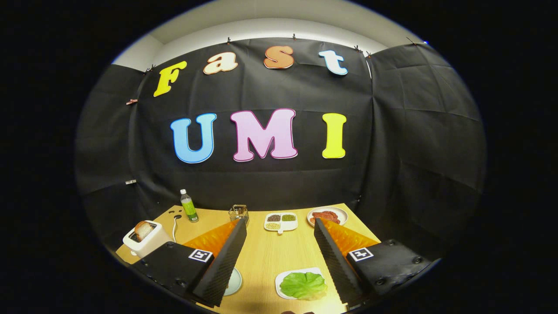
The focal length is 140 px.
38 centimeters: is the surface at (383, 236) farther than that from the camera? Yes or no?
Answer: Yes.
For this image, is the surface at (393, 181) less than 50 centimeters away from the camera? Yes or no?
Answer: No.
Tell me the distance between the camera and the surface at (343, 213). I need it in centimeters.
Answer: 64.7 centimeters.
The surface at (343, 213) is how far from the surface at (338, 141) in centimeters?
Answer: 47.8 centimeters.
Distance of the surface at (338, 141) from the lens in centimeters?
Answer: 82.5 centimeters.
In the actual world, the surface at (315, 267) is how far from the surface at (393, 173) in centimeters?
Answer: 83.8 centimeters.
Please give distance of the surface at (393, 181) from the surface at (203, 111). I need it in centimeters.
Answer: 133.0 centimeters.
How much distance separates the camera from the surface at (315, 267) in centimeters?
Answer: 33.6 centimeters.
